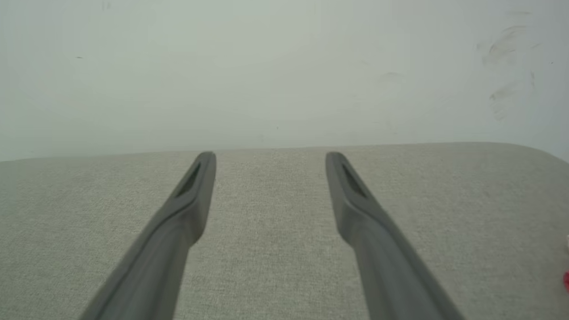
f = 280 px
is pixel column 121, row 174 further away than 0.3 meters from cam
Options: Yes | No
Yes
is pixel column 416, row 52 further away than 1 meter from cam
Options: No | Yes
No
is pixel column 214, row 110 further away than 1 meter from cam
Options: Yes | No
No
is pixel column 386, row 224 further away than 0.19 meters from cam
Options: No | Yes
No
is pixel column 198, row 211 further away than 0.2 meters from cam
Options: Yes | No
No
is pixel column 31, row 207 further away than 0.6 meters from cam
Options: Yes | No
No
